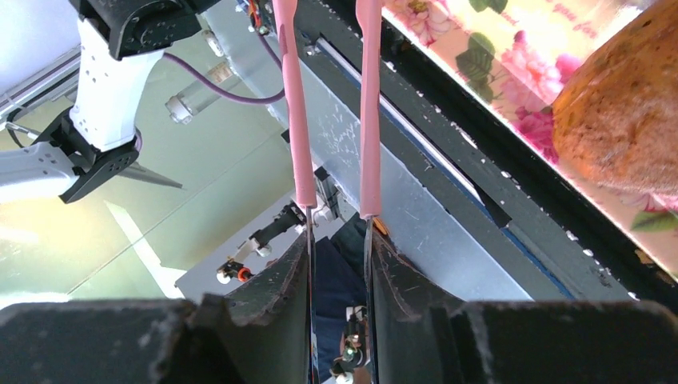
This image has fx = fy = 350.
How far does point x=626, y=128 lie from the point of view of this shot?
10.7 cm.

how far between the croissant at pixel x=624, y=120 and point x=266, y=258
108.5 cm.

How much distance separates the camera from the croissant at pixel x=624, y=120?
10.6 cm.

